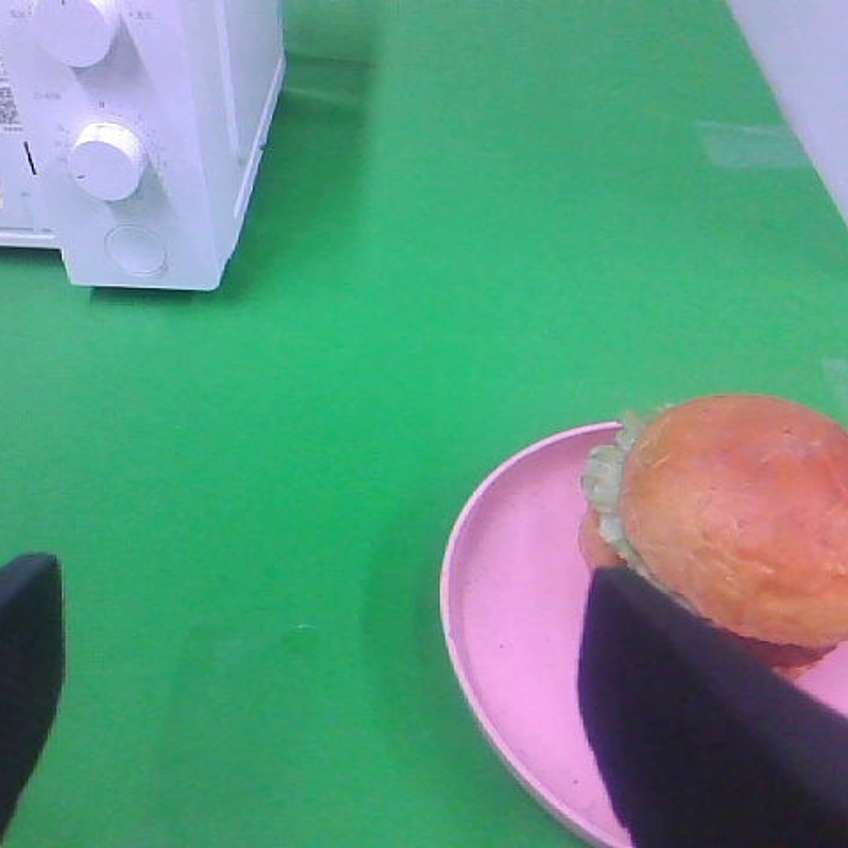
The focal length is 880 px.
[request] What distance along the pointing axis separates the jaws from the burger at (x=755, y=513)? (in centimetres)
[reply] 14.8 cm
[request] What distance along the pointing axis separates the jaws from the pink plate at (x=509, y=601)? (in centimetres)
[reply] 22.5 cm
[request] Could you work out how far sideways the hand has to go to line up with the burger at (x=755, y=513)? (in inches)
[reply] Right by 5.5 in
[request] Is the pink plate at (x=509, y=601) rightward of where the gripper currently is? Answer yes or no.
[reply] Yes
